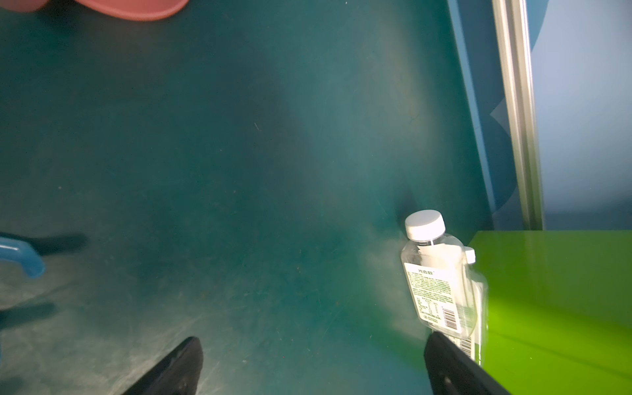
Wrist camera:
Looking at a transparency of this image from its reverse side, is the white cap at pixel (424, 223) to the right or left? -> left
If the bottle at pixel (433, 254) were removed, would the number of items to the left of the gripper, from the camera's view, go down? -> no
